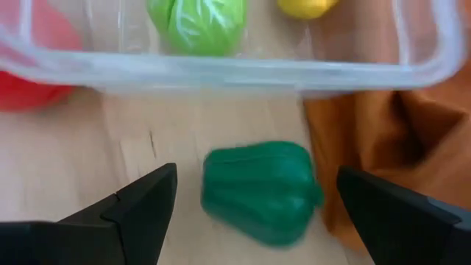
3 centimetres of clearance, enough for the green pepper? -> no
How far into the scene is the green pepper, counting from the camera? Use cm. Roughly is fine. -> 10 centimetres
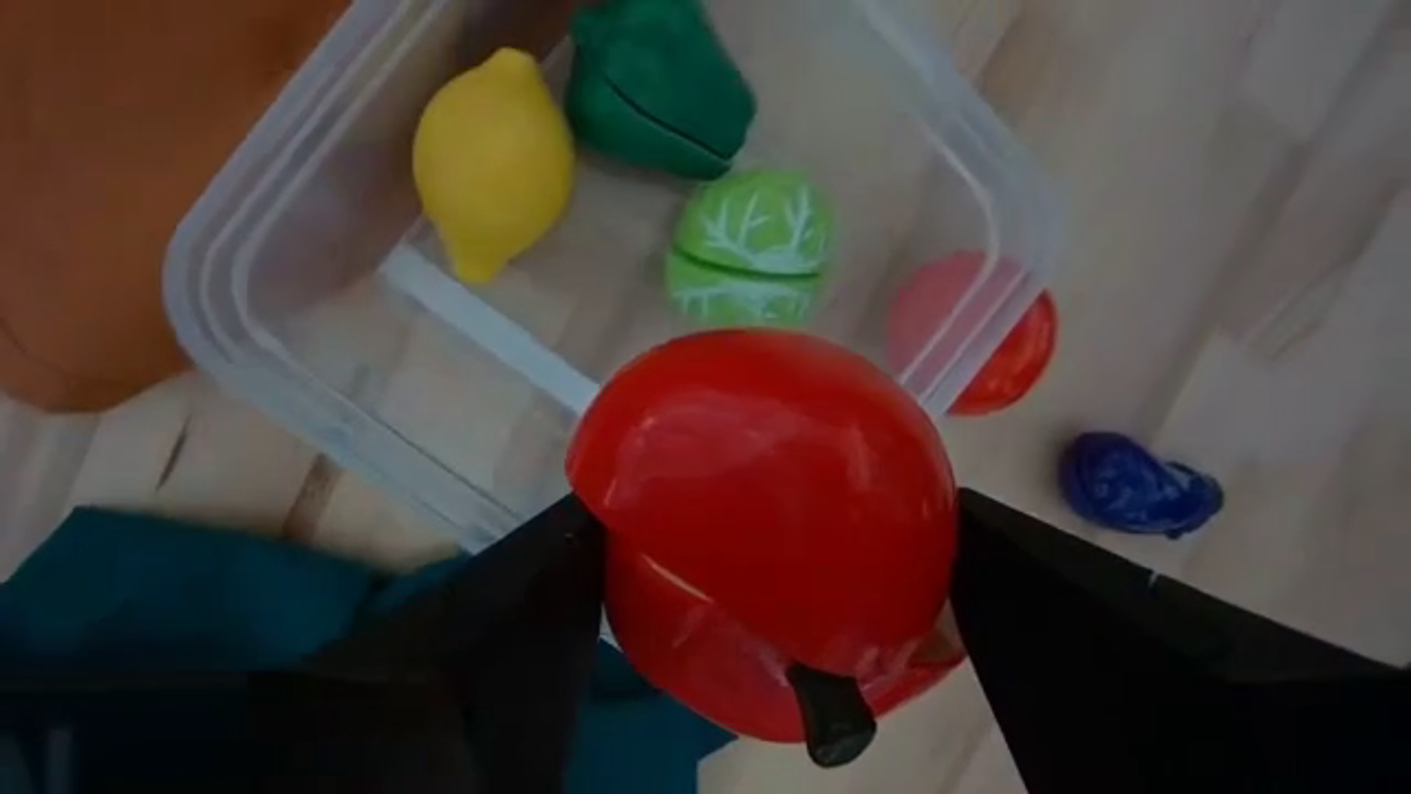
8.4 centimetres of clearance, enough for the yellow lemon? -> yes
How far into the scene is the yellow lemon, counting from the camera? Use cm. Roughly is fine. -> 18 centimetres
